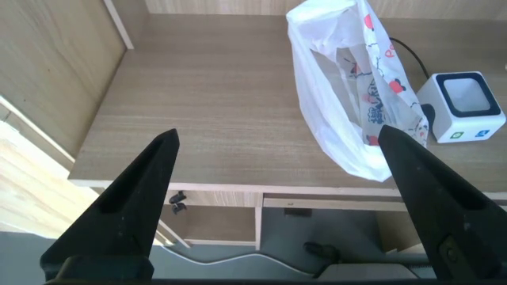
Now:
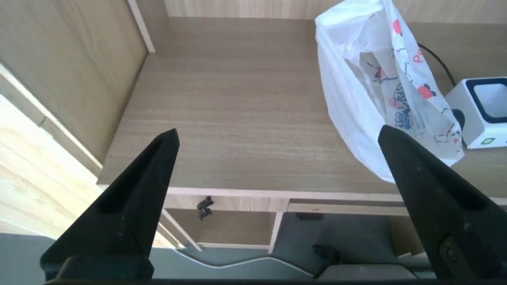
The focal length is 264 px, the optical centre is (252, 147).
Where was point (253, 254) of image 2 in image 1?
[241, 251]
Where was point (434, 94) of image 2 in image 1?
[404, 89]
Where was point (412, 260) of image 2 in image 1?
[400, 256]
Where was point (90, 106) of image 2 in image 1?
[61, 102]
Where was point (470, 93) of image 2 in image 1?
[439, 88]
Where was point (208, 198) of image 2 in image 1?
[180, 192]
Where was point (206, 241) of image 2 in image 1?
[193, 237]
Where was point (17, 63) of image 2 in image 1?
out of view
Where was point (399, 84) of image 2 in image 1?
[373, 79]
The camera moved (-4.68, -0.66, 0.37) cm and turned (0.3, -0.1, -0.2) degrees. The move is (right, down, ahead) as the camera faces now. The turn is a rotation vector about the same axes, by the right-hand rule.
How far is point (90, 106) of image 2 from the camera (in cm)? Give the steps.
In image 1: (61, 102)
Lens distortion: small
With the camera's turn undone = (61, 102) rotated by (-0.3, 0.1, 0.2) degrees = (62, 103)
Parallax in x = 62 - 90 = -28 px
Pixels from centre = 62 - 252 = -190 px
Depth = (focal length * move right - pixels from centre * move ahead) / parallax = (264 * (-4.68) - (-190) * 0.37) / (-28) = (-1235.52 - (-70.3)) / (-28) = -1165.22 / (-28) = 41.6 cm
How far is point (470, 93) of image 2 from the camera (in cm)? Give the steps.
In image 1: (439, 88)
Lens distortion: small
With the camera's turn undone = (439, 88) rotated by (-0.3, 0.1, 0.2) degrees = (440, 90)
Parallax in x = 440 - 470 = -30 px
Pixels from centre = 440 - 252 = 188 px
Depth = (focal length * move right - pixels from centre * move ahead) / parallax = (264 * (-4.68) - 188 * 0.37) / (-30) = (-1235.52 - 69.56) / (-30) = -1305.08 / (-30) = 43.5 cm
